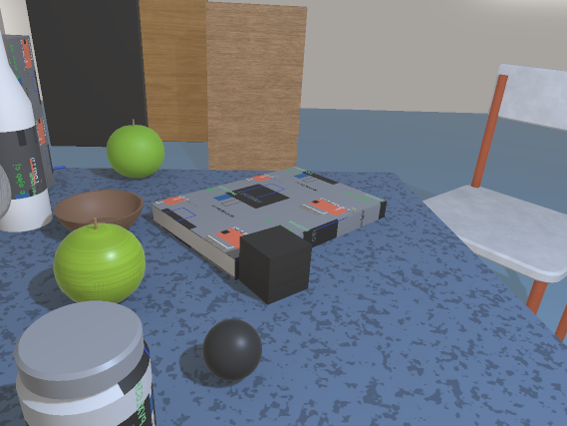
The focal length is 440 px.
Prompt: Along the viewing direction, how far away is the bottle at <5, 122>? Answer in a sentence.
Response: The depth is 45.4 cm.

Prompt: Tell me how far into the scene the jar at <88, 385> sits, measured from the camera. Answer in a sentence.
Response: I'd say 19.5 cm.

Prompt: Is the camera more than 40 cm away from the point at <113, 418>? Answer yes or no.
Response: No.

